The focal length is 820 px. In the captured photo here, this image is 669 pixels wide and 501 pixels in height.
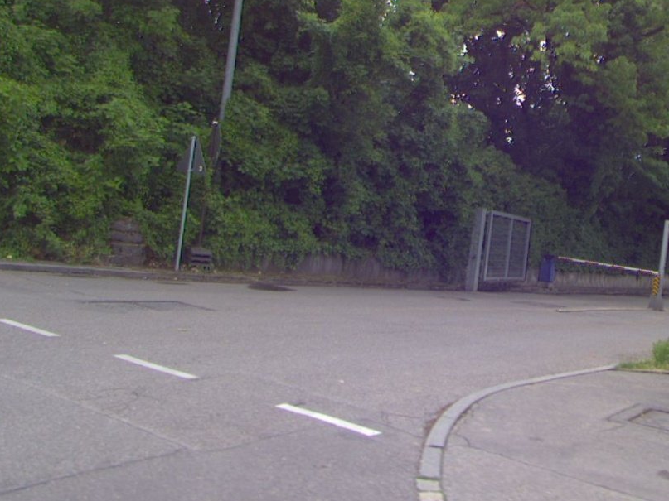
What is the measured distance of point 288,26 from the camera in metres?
19.9

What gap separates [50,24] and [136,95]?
2.13 metres

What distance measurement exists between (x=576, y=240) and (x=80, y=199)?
2048cm

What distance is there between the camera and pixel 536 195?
27195 mm

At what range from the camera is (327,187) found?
20258 millimetres

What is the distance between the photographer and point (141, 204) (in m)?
17.0

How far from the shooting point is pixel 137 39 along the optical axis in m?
18.3

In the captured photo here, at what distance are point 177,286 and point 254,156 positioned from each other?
13.8 ft

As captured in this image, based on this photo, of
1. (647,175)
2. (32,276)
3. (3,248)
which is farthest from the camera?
(647,175)

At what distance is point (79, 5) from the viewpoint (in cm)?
1650

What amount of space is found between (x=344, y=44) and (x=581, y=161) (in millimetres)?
14442

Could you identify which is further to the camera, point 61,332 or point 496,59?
point 496,59

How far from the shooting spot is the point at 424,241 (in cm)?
2276

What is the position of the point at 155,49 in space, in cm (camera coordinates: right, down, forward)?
(-394, -440, 1936)

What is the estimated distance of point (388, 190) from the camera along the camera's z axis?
2088 centimetres

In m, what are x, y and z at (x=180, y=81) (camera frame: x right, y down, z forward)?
(-3.24, -3.55, 18.47)

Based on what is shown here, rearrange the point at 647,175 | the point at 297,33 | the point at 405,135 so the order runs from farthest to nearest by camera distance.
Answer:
the point at 647,175, the point at 405,135, the point at 297,33

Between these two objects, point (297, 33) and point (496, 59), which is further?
point (496, 59)

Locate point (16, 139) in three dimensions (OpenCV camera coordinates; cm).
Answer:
(-516, -179, 1463)

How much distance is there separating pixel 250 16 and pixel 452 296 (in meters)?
7.96

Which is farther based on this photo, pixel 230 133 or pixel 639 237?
pixel 639 237

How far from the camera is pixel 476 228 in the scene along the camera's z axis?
76.5 ft

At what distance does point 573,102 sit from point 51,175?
17742mm
